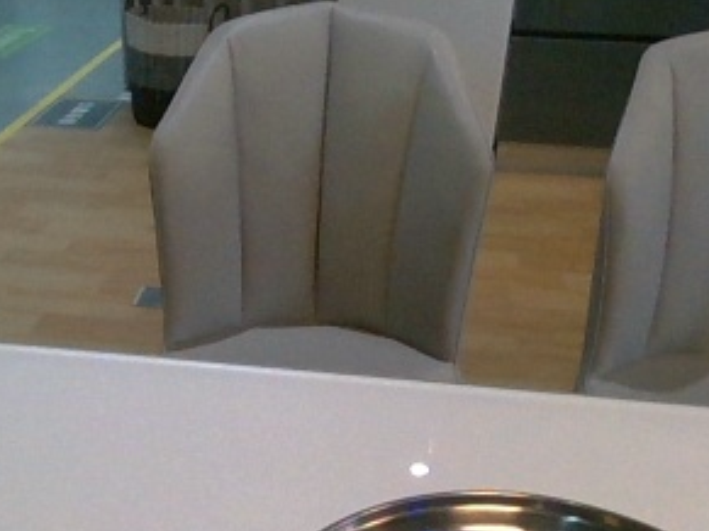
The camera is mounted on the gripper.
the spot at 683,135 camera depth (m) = 1.40
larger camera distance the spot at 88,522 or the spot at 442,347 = spot at 442,347
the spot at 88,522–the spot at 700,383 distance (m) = 1.05
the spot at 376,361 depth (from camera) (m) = 1.45
